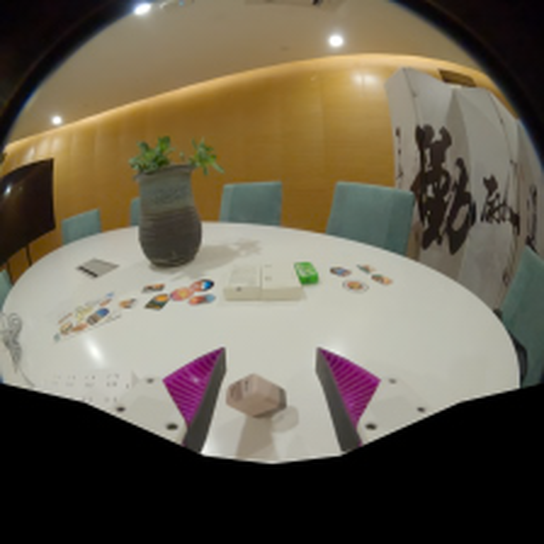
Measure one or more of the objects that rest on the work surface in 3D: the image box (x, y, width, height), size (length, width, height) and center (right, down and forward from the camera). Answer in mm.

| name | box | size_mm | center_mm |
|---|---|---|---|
| pink polyhedral stone | [226, 374, 61, 44] | [54, 17, 62] | [-15, 124, 172] |

